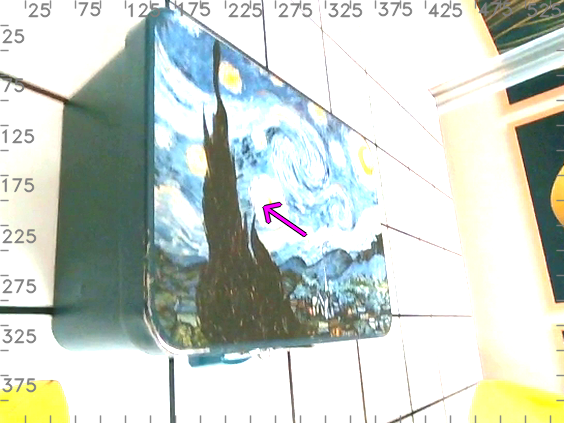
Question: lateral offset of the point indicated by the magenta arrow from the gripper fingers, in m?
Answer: Left 0.001 meters.

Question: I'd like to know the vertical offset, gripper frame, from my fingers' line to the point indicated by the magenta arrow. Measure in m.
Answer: Up 0.011 meters.

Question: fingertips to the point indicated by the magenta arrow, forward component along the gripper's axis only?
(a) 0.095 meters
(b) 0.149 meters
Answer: a

